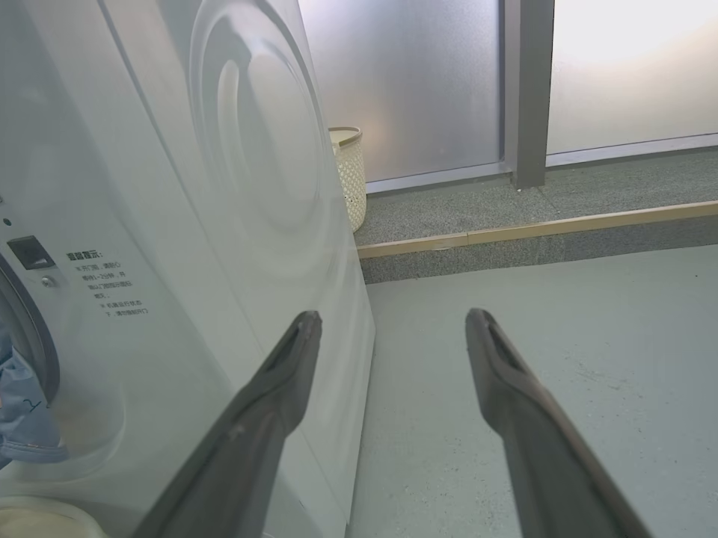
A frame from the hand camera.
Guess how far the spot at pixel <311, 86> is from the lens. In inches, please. 19.2
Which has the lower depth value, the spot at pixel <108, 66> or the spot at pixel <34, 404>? spot at pixel <108, 66>
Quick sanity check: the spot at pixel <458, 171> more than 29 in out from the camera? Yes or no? yes
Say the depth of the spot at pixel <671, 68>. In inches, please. 32.6
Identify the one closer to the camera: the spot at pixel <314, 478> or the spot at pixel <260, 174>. spot at pixel <260, 174>
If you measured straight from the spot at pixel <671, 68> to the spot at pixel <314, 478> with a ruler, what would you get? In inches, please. 47.0
